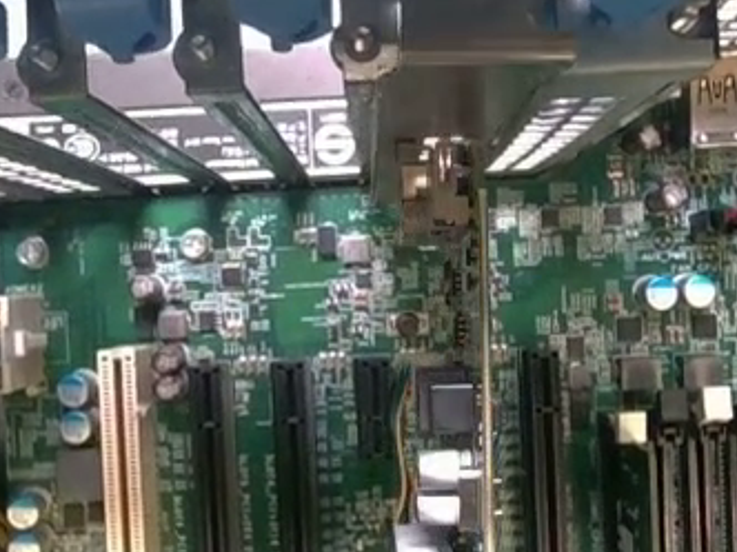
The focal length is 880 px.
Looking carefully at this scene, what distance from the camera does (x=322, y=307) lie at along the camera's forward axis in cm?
22.2

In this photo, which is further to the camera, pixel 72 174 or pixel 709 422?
pixel 709 422

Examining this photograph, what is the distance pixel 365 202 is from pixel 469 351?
46 millimetres

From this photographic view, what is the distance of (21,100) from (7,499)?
0.131m

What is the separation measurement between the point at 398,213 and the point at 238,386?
60 mm

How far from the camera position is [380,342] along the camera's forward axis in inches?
8.72

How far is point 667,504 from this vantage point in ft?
0.705

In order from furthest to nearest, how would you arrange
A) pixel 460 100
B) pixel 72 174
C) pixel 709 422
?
1. pixel 709 422
2. pixel 72 174
3. pixel 460 100

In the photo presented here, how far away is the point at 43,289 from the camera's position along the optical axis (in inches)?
8.78

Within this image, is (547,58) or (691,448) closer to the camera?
(547,58)

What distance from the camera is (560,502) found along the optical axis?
0.211 meters

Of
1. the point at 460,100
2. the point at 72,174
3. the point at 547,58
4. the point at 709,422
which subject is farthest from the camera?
the point at 709,422

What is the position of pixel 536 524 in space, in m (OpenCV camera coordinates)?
(0.041, 0.062, 0.216)

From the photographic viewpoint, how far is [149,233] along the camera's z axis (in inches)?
8.76

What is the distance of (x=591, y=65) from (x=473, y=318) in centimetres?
11.1

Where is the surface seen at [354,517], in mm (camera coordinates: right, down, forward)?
(-4, 62, 222)

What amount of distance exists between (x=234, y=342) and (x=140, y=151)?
76mm

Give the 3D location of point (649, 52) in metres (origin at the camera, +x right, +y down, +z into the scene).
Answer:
(0.036, -0.028, 0.111)

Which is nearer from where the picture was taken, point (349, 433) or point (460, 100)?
point (460, 100)

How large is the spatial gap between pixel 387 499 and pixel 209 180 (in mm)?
91

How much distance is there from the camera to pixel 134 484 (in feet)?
0.683

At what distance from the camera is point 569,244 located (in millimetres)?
221

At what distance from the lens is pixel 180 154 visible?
6.64 inches
